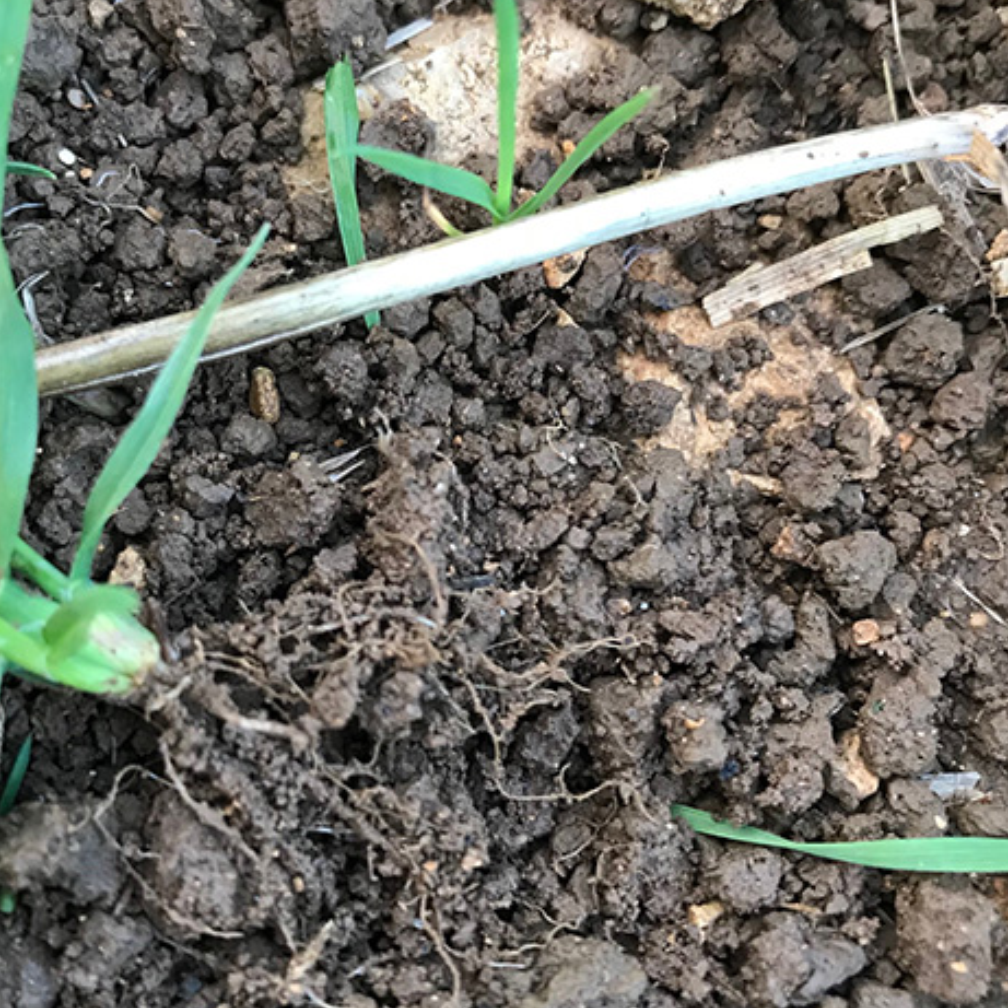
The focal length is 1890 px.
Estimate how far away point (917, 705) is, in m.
0.184
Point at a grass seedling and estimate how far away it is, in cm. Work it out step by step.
Location: (508, 108)
Endpoints: (342, 230), (652, 90)
Span in the image = √((652 − 342)² + (230 − 90)²) = 340 px
True span ≈ 3.3 cm
Depth = focal length × true span / span in the image = 1890 × 3.3 / 340 = 18.3 cm
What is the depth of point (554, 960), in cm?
17.3
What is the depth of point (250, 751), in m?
0.171
